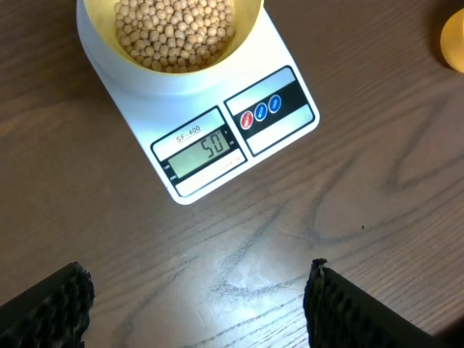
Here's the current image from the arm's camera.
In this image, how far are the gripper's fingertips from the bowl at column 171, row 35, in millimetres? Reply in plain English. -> Straight-line range from the fingertips to the bowl at column 171, row 35: 194 millimetres.
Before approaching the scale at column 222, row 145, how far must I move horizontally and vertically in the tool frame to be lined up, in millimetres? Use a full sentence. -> The sideways and vertical offset from the gripper's axis to the scale at column 222, row 145 is 19 millimetres to the right and 25 millimetres down.
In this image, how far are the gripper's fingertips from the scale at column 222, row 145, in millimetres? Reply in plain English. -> Straight-line range from the fingertips to the scale at column 222, row 145: 187 millimetres.
